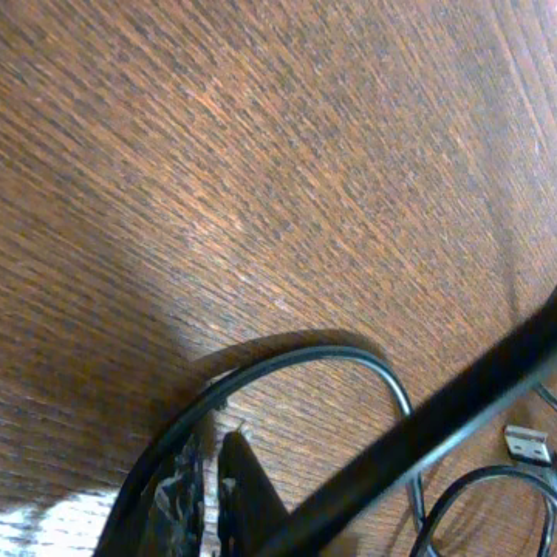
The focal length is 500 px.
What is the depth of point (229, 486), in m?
0.082
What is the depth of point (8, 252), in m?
0.070
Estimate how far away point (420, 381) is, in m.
0.134
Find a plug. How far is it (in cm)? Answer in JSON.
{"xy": [531, 454], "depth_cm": 17.2}
